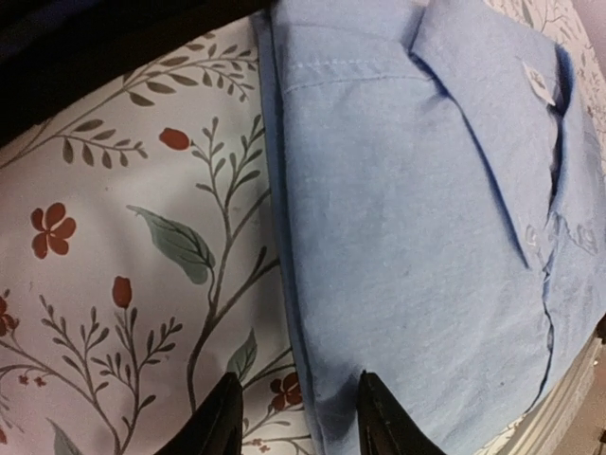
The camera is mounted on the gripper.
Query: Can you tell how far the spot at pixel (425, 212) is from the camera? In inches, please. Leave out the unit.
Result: 3.7
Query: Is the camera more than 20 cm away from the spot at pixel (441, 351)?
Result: no
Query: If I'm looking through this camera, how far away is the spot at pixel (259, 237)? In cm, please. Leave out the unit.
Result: 10.2
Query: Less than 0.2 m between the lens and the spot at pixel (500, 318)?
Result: yes
